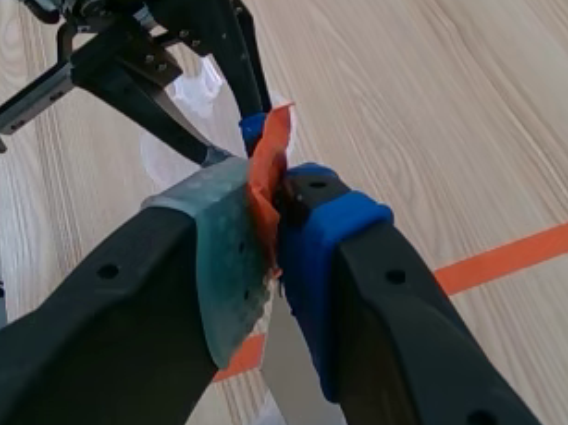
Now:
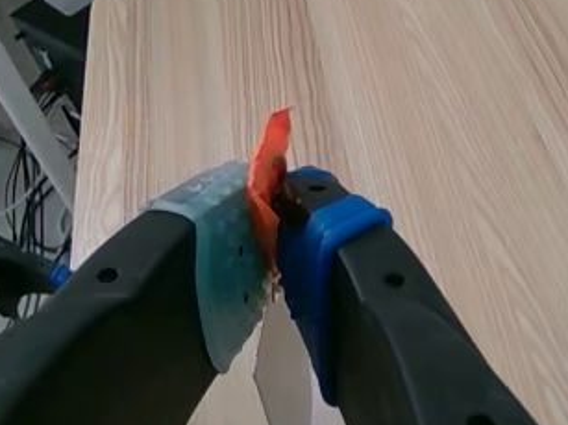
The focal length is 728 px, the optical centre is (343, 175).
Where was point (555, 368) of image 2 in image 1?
[367, 95]
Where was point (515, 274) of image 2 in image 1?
[337, 40]
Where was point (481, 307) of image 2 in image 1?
[313, 64]
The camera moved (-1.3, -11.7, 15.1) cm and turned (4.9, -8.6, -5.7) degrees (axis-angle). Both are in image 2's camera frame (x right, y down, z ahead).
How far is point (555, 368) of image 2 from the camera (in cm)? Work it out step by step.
In image 1: (367, 95)
Lens distortion: small
Without the rotation = (367, 95) rotated by (-4.9, 8.6, 5.7) degrees = (482, 165)
Disparity in y = 165 - 368 = -203 px
Pixels from centre = 165 - 175 = -10 px
Depth = (focal length · move down - pixels from centre · move ahead) / disparity = (728 · (-11.7) - (-10) · 15.1) / (-203) = (-8517.6 - (-151)) / (-203) = -8366.6 / (-203) = 41.2 cm
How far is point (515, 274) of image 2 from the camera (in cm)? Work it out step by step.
In image 1: (337, 40)
Lens distortion: small
Without the rotation = (337, 40) rotated by (-4.9, 8.6, 5.7) degrees = (457, 108)
Disparity in y = 108 - 274 = -166 px
Pixels from centre = 108 - 175 = -67 px
Depth = (focal length · move down - pixels from centre · move ahead) / disparity = (728 · (-11.7) - (-67) · 15.1) / (-166) = (-8517.6 - (-1011.7)) / (-166) = -7505.9 / (-166) = 45.2 cm
